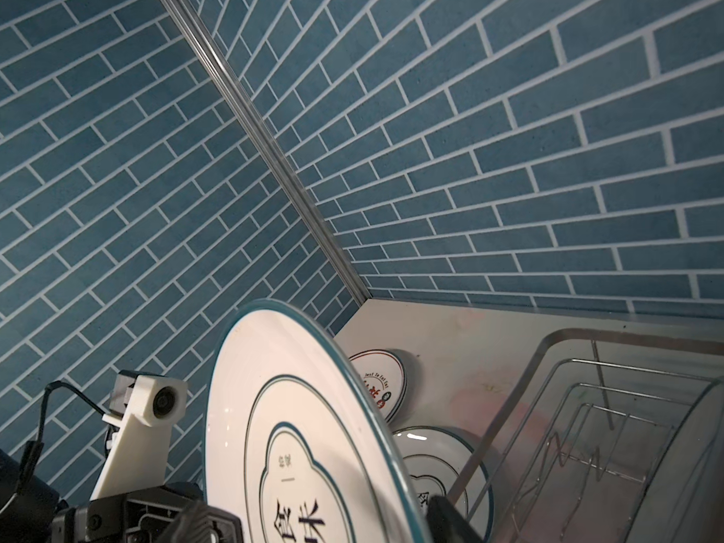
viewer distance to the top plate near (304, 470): 13.4 cm
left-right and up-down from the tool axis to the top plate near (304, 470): Left 0.1 cm, down 2.3 cm
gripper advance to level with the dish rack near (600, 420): 23.3 cm
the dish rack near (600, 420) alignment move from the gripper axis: Right 32.2 cm, down 18.4 cm
